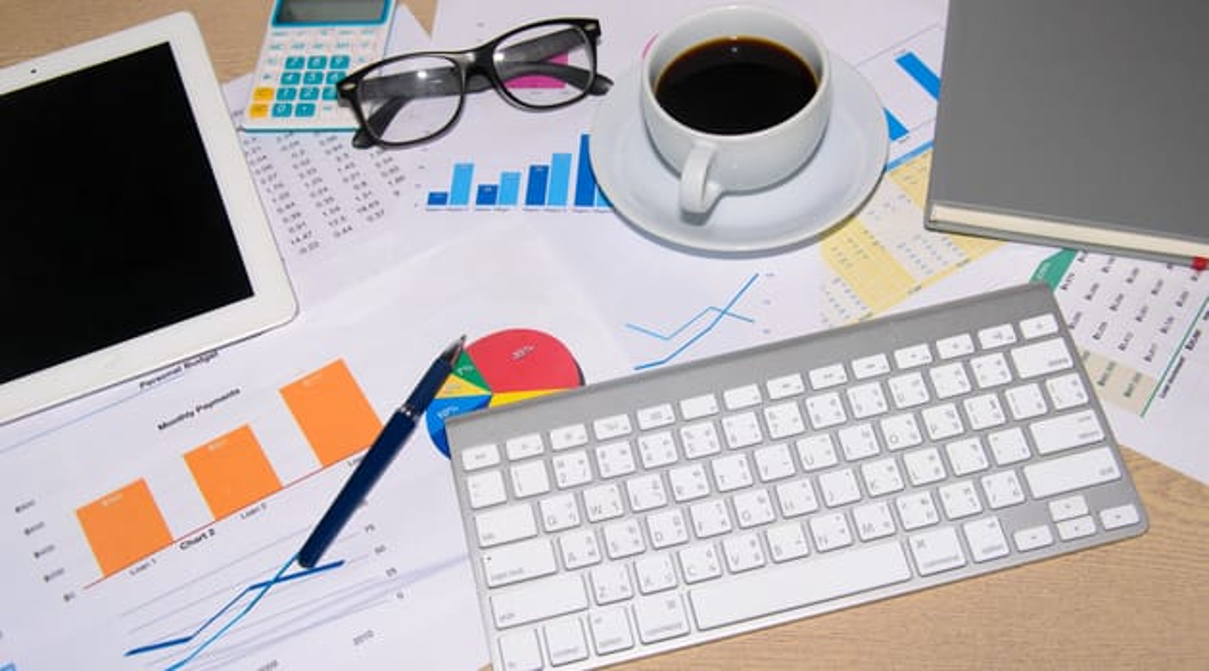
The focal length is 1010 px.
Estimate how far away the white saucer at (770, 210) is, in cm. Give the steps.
Opposite edges: (590, 165), (890, 144)
Real span parallel to the image plane ≈ 20.0 cm
Span in pixels = √((890 - 590)² + (165 - 144)²) = 301 px
Depth = focal length × real span / span in pixels = 1010 × 20.0 / 301 = 67.1 cm
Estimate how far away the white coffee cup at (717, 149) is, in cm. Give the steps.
Opposite edges: (709, 10), (709, 212)
Real span parallel to the image plane ≈ 12.5 cm
Span in pixels = 212 - 10 = 202 px
Depth = focal length × real span / span in pixels = 1010 × 12.5 / 202 = 62.5 cm
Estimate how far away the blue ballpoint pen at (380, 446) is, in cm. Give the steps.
Opposite edges: (465, 336), (300, 567)
Real span parallel to the image plane ≈ 17.4 cm
Span in pixels = √((465 - 300)² + (567 - 336)²) = 284 px
Depth = focal length × real span / span in pixels = 1010 × 17.4 / 284 = 61.9 cm
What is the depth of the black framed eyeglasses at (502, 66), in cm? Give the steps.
Opposite edges: (338, 99), (601, 35)
Real span parallel to the image plane ≈ 20.1 cm
Span in pixels = √((601 - 338)² + (99 - 35)²) = 271 px
Depth = focal length × real span / span in pixels = 1010 × 20.1 / 271 = 74.9 cm
